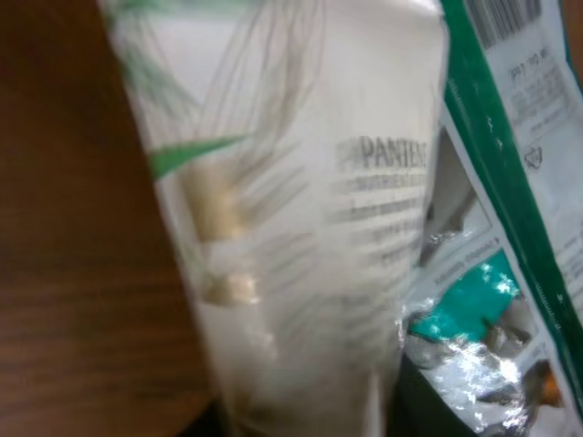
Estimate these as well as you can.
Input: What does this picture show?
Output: A blurry close-up shows a white Pantene tube beside a shiny, partly see-through package with a green edge, over a dark brown wood-like surface.
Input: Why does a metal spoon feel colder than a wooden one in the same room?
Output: Metal conducts heat away from your hand faster than wood does.
Input: Camera distance of the spot at pixel x=164, y=305?
Output: It's roughly 12.6 cm from the lens.
Input: Can you measure the spot at pixel x=107, y=180 to the spot at pixel x=531, y=163?
Output: Best guess: 14.7 cm.
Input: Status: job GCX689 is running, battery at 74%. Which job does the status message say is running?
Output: GCX689
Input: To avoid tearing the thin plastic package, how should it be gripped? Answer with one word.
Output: Gently
Input: How far does the spot at pixel x=454, y=79 sit from the tube located at x=293, y=219?
Output: That's roughly 7.6 cm.
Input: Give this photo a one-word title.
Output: Pantene
